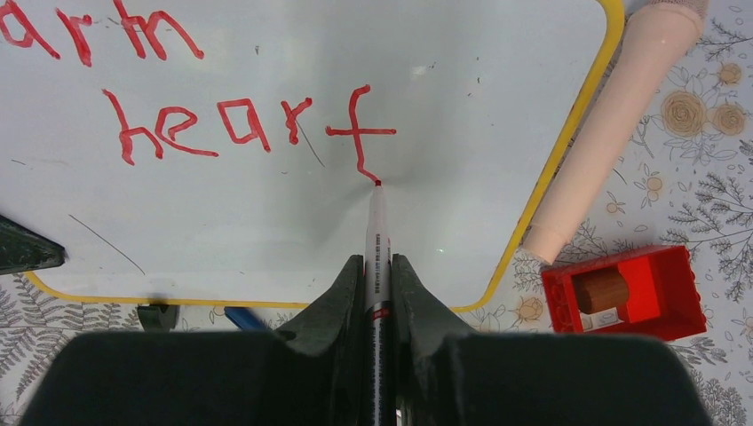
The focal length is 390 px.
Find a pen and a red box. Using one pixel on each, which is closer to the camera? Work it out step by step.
Pen: at (377, 404), depth ≈ 8.4 cm
Red box: at (660, 314), depth ≈ 29.4 cm
Comparison: 8.4 < 29.4
Closer to the camera: pen
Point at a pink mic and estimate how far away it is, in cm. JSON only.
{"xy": [665, 26], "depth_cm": 28.1}
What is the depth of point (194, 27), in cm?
13.8
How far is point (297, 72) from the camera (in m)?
0.151
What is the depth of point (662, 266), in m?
0.288
